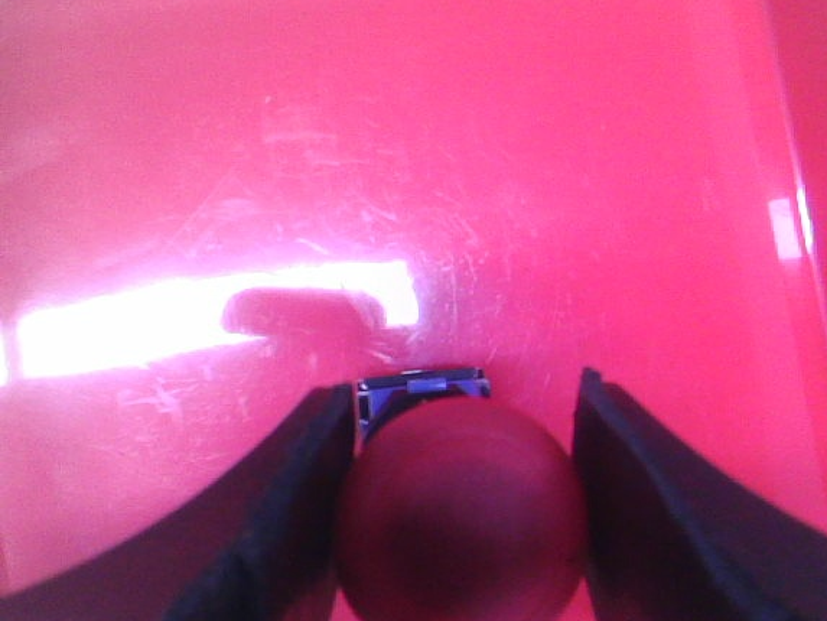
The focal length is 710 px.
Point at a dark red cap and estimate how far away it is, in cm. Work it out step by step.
Location: (462, 524)
Edges: (337, 521), (585, 521)
Size in pixels = 585 - 337 = 248 px
Actual size ≈ 3.5 cm
Depth = focal length × actual size / size in pixels = 710 × 3.5 / 248 = 10.0 cm
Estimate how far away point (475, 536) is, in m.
0.095
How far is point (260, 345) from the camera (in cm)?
17.1
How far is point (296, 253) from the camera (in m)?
0.175
